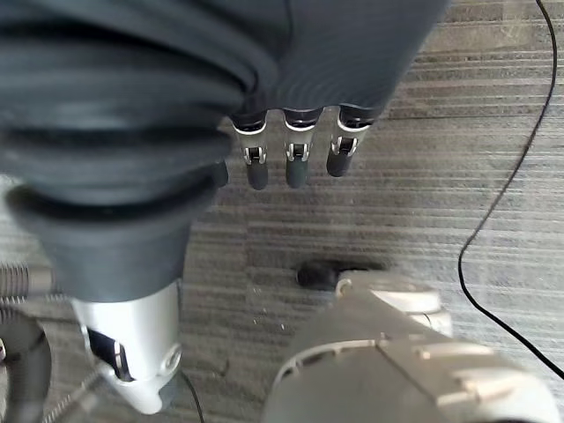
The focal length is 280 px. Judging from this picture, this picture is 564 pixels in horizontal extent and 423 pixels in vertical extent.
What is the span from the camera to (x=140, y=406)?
123 millimetres

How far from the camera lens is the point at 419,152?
1.857 feet

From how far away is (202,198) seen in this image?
0.232ft

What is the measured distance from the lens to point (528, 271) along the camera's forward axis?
21.34 inches

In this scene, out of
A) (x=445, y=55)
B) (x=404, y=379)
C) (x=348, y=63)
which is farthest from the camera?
(x=445, y=55)

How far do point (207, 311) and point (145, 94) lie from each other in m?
0.718

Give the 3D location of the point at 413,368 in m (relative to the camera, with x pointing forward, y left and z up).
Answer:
(0.169, -0.087, -0.086)

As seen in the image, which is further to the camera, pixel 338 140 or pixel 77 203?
pixel 338 140

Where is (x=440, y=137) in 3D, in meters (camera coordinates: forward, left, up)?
(0.556, -0.340, 0.175)

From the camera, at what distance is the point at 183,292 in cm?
72.3

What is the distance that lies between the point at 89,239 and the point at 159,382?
0.071 meters

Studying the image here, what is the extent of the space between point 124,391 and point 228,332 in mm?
638

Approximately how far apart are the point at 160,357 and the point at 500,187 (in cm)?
66.9

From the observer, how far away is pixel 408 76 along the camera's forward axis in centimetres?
55.9

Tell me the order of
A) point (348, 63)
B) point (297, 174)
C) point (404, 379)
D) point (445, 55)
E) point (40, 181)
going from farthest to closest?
point (445, 55) > point (297, 174) > point (404, 379) > point (348, 63) > point (40, 181)

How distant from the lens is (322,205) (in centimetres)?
61.9

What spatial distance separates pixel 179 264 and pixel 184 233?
1.3cm

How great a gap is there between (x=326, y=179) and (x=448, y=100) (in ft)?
0.903

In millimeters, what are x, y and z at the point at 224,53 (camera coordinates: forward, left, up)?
(54, 9, 33)

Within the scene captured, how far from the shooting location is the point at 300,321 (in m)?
0.656

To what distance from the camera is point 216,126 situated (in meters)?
0.066

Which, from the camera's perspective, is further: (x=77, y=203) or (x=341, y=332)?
(x=341, y=332)

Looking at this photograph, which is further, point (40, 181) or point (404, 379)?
point (404, 379)
